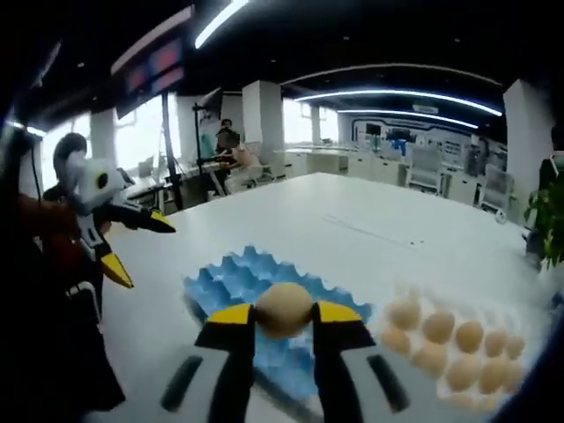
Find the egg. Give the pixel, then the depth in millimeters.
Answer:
[284, 309], 103 millimeters

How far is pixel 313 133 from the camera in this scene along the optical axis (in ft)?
18.119

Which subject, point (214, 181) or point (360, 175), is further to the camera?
point (360, 175)

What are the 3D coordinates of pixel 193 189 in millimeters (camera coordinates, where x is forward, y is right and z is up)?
(2012, -1089, 352)

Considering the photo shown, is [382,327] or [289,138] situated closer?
[382,327]

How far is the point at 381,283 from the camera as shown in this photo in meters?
0.260

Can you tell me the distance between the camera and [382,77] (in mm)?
2747

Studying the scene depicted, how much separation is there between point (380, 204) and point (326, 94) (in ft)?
16.712

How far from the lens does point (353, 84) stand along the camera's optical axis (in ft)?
11.716

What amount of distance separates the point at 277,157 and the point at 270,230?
11.537ft

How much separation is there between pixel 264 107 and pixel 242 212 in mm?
3996

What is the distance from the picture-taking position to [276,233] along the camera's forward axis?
0.443 meters

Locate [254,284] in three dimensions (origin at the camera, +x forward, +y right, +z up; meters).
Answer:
(0.247, -0.042, -0.093)

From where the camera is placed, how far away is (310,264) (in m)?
0.324

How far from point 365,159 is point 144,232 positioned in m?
2.588

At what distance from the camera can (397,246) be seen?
35.0 centimetres

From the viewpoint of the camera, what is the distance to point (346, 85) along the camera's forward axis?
3750 mm

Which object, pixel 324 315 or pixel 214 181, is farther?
pixel 214 181
